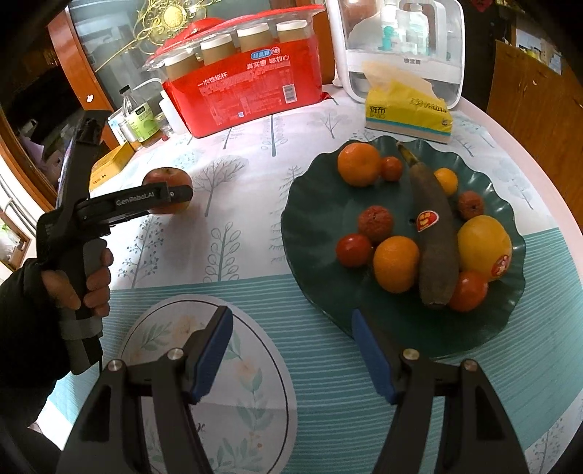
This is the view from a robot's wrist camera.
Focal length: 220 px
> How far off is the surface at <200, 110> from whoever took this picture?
32.5 centimetres
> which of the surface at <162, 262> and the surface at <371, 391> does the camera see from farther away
the surface at <162, 262>
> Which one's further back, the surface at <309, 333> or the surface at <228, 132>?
the surface at <228, 132>
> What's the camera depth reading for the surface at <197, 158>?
33.9 centimetres
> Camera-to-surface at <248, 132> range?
35.0 centimetres
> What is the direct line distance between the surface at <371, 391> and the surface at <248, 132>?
40.4 centimetres
